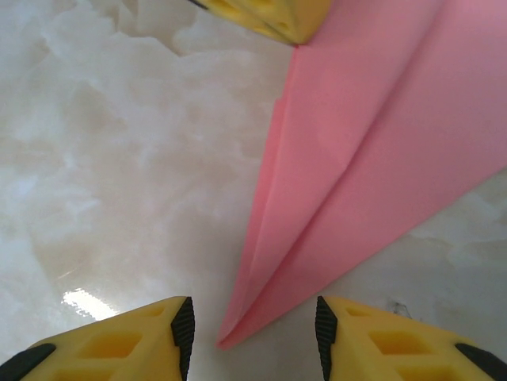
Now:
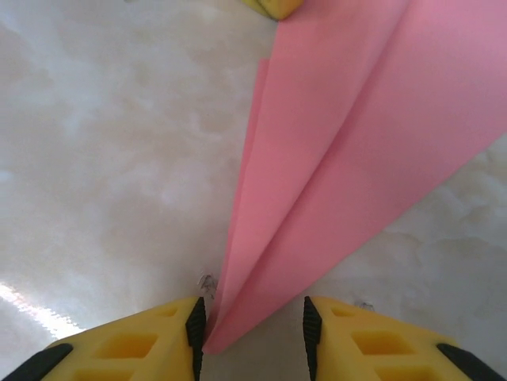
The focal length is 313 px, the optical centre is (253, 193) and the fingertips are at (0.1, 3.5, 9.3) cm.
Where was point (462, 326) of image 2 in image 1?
[498, 328]
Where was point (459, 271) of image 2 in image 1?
[493, 273]
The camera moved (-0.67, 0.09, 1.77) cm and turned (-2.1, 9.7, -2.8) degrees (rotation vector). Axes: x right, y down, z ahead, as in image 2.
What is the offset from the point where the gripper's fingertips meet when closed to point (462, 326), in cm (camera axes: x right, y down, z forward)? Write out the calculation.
In image 1: (498, 328)
Lens distortion: small
Corrected for the turn = (498, 328) rotated by (2.1, -9.7, 2.8) degrees = (414, 311)
Parallax in x = 414 - 462 = -48 px
Pixels from centre = 414 - 253 = 161 px
Depth = (focal length * move right - pixels from centre * move ahead) / parallax = (313 * (-0.67) - 161 * 1.77) / (-48) = (-209.71 - 284.97) / (-48) = -494.68 / (-48) = 10.3 cm
Right of the camera = (x - centre x) * depth / focal length = (462 - 253) * 10.3 / 313 = 6.9 cm
Down from the camera = (y - centre y) * depth / focal length = (326 - 193) * 10.3 / 313 = 4.4 cm
Offset = (right, down, depth) - fingertips = (6.9, 4.4, 10.3) - (0.1, 3.5, 9.3) = (6.8, 0.9, 1.0) cm
Between the fingers? no
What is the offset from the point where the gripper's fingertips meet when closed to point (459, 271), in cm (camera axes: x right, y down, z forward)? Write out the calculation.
In image 1: (493, 273)
Lens distortion: small
Corrected for the turn = (493, 273) rotated by (2.1, -9.7, 2.8) degrees = (413, 263)
Parallax in x = 413 - 459 = -46 px
Pixels from centre = 413 - 253 = 160 px
Depth = (focal length * move right - pixels from centre * move ahead) / parallax = (313 * (-0.67) - 160 * 1.77) / (-46) = (-209.71 - 283.2) / (-46) = -492.91 / (-46) = 10.7 cm
Right of the camera ~ 7.2 cm
Down from the camera ~ 2.7 cm
Offset = (right, down, depth) - fingertips = (7.2, 2.7, 10.7) - (0.1, 3.5, 9.3) = (7.1, -0.8, 1.4) cm
Between the fingers? no
